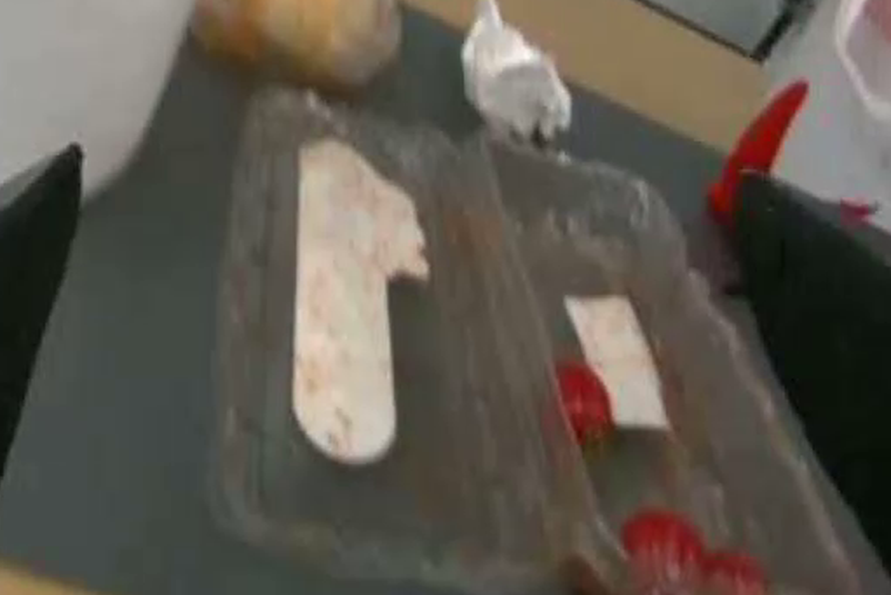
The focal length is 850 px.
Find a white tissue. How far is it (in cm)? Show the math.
Pixel: (515, 86)
Endpoints: (467, 35), (557, 132)
Size in pixels = sqrt((557 - 467)^2 + (132 - 35)^2) = 132 px
True size ≈ 7.5 cm
Depth = focal length * true size / size in pixels = 850 * 7.5 / 132 = 48.3 cm
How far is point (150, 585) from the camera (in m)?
0.218
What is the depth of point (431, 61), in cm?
52.3
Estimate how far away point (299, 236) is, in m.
0.345
